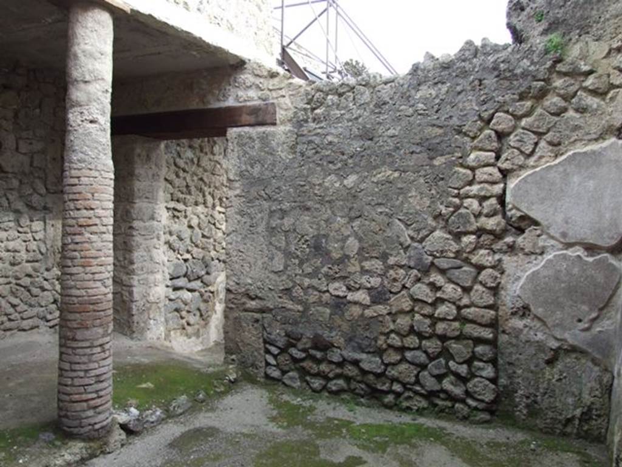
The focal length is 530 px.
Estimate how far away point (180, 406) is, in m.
4.023
